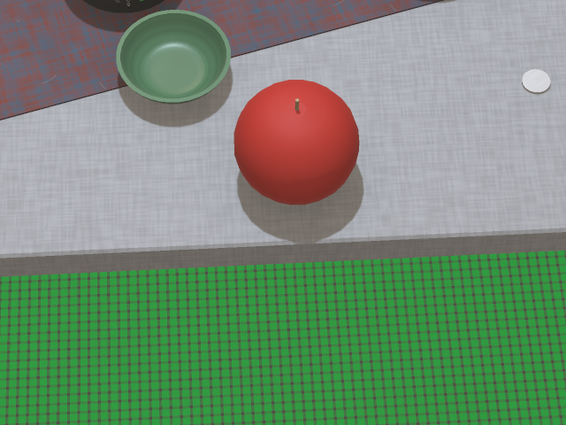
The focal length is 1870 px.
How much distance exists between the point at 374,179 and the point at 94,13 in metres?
0.242

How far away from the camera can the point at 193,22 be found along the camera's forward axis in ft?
4.323

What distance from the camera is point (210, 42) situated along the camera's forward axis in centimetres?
131.5

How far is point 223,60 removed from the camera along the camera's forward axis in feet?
4.267

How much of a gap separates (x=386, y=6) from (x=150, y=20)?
0.171 meters

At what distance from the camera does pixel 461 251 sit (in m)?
1.266

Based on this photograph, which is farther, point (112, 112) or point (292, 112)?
point (112, 112)

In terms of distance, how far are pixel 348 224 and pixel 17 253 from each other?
221 millimetres

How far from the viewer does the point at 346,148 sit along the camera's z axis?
1.214 metres

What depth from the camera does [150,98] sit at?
127.7cm

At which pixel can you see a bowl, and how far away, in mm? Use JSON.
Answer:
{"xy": [173, 57], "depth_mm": 1317}

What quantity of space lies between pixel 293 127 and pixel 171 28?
166 millimetres

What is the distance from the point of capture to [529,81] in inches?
51.63

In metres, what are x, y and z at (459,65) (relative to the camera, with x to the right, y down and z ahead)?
(0.125, -0.104, 1.321)

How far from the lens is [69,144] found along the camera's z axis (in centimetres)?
128.4

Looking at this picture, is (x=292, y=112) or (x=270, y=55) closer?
(x=292, y=112)

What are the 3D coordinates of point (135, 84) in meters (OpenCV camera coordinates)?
(-0.102, -0.089, 1.294)
